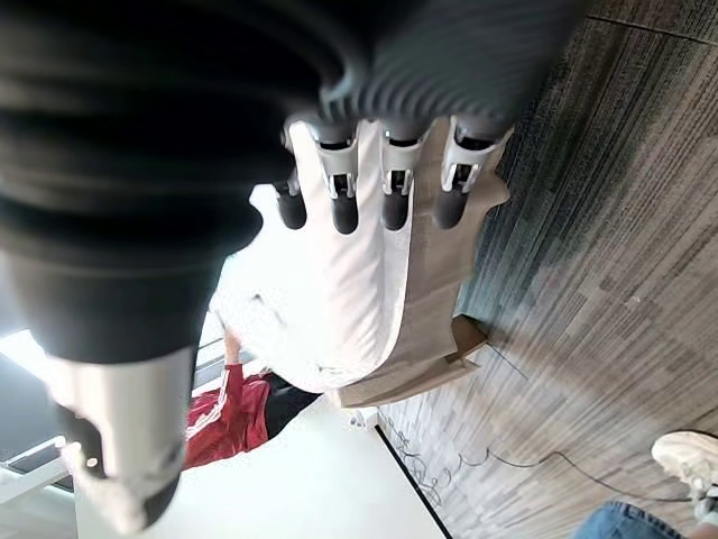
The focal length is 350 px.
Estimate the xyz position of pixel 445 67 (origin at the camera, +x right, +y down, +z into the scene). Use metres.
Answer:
(0.020, -0.044, 0.071)

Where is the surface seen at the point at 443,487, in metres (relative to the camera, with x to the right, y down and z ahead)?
(0.596, 1.207, 2.131)

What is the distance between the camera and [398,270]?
1.624ft

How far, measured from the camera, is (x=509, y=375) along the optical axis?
3.564ft

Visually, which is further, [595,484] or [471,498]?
[471,498]

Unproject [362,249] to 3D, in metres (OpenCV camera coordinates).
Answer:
(0.022, -0.042, 0.403)

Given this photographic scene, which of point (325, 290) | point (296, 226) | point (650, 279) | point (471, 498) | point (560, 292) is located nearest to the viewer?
point (296, 226)

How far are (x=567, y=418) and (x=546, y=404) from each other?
0.191 ft

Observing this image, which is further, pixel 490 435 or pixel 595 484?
pixel 490 435

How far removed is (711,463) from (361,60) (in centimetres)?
96.3

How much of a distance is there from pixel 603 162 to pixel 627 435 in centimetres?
61.8

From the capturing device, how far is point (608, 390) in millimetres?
788

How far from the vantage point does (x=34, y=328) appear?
58 millimetres

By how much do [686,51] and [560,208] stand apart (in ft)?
0.967

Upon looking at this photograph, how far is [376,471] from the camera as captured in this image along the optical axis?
267.9 centimetres

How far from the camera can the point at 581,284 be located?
72.5 centimetres

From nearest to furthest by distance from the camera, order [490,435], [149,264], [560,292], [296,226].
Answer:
[149,264], [296,226], [560,292], [490,435]

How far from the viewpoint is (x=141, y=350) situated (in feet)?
0.199

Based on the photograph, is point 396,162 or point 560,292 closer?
point 396,162

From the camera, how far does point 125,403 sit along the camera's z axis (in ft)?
0.207

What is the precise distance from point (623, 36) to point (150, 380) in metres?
0.701

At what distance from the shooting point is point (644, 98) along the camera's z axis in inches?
19.61
